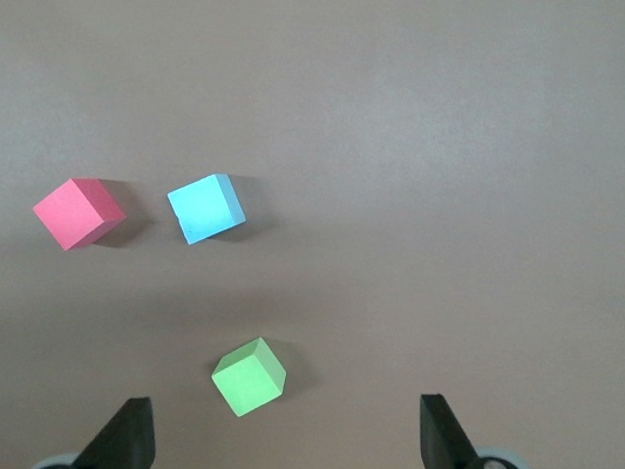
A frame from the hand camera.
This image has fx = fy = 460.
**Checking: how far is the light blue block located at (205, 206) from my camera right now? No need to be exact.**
0.50 metres or so.

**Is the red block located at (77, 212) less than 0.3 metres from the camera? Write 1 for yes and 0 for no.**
0

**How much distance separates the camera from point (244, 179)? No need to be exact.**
0.55 metres or so.

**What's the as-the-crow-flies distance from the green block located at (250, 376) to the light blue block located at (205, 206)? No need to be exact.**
Somewhere around 0.20 metres.

